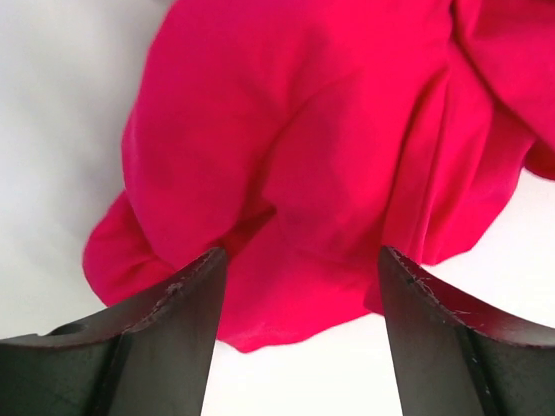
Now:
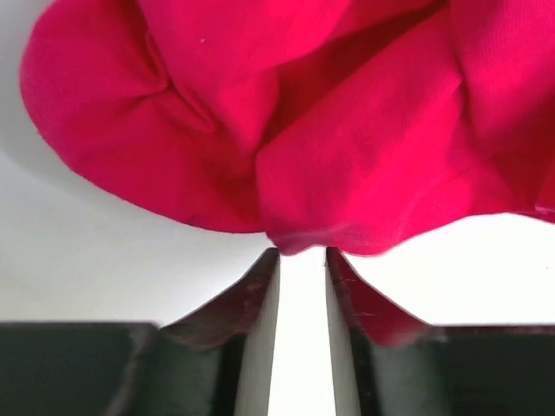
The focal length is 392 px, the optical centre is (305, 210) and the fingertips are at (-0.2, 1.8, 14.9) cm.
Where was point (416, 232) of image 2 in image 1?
[324, 327]
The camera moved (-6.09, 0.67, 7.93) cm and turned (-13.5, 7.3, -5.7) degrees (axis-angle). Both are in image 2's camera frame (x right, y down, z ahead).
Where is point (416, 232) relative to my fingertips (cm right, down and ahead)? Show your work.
Match in image 1: (324, 327)
Lens distortion: small
Without the rotation = (324, 327) rotated by (13.5, -7.3, 5.7) degrees = (267, 230)
Disparity in x = 267 - 416 = -149 px
Pixels from centre = 267 - 305 = -38 px
Depth = (focal length * move right - pixels from centre * move ahead) / disparity = (392 * (-6.09) - (-38) * 7.93) / (-149) = (-2387.28 - (-301.34)) / (-149) = -2085.94 / (-149) = 14.0 cm
Right of the camera = (x - centre x) * depth / focal length = (416 - 305) * 14.0 / 392 = 4.0 cm
Down from the camera = (y - centre y) * depth / focal length = (232 - 210) * 14.0 / 392 = 0.8 cm
Offset = (right, down, depth) - fingertips = (4.0, 0.8, 14.0) - (-0.2, 1.8, 14.9) = (4.2, -1.0, -0.9) cm
Between the fingers? maybe
